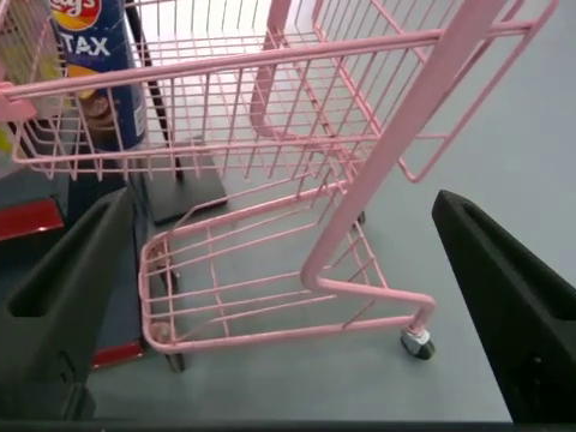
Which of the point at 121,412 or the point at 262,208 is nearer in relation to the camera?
the point at 121,412

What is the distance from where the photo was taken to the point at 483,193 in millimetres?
1252

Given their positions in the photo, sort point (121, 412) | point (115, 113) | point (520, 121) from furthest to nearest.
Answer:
1. point (520, 121)
2. point (121, 412)
3. point (115, 113)

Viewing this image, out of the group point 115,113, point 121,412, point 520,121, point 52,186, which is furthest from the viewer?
point 520,121

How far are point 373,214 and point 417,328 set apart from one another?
37.4 cm

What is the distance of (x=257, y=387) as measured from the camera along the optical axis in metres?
0.901

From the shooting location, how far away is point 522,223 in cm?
120.2

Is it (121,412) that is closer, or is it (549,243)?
(121,412)

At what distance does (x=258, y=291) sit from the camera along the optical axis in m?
0.993

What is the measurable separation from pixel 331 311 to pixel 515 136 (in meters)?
0.922

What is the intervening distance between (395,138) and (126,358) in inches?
28.98

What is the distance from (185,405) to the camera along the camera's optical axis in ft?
2.845

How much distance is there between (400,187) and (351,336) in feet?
1.618

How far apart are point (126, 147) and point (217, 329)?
60.0cm

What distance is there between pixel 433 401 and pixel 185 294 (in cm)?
61.9

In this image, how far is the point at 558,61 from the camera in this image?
1.647 m

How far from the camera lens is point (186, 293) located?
95.8 centimetres

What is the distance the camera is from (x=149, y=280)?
3.030ft

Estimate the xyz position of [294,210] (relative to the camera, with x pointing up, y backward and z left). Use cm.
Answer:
(1.5, -111.4, -1.5)

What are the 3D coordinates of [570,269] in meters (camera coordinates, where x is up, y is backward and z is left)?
(-0.144, -1.137, -0.753)

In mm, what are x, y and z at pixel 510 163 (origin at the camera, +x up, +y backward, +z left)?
(166, -1329, -703)

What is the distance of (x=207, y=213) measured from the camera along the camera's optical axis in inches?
43.72

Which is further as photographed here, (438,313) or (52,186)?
(438,313)
